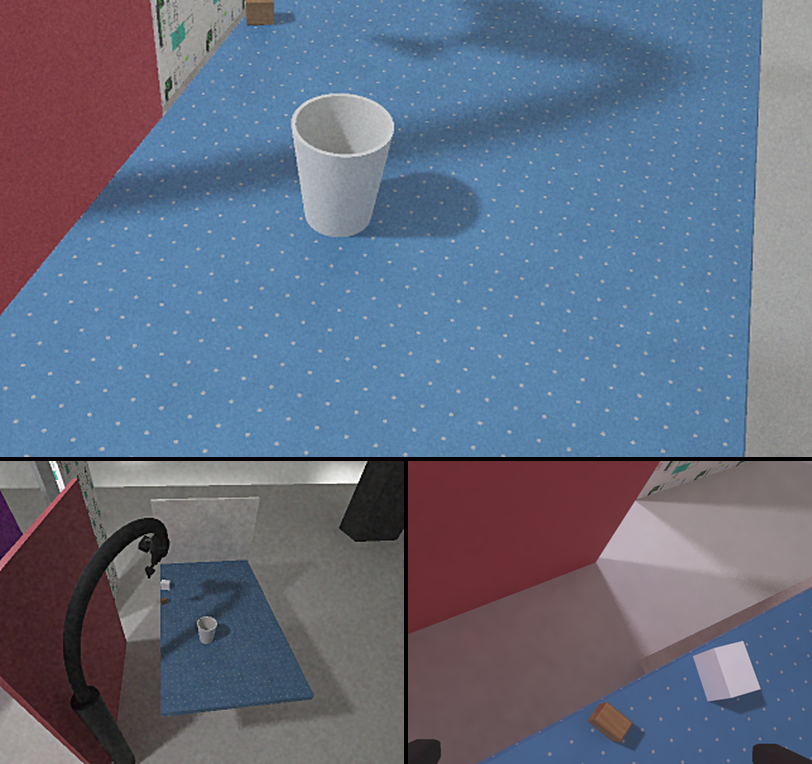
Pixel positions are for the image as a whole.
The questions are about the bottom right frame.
* **the block near (610, 722) left/right of gripper:** right
* **end effector advance needed to reach the block near (610, 722):** 210 mm
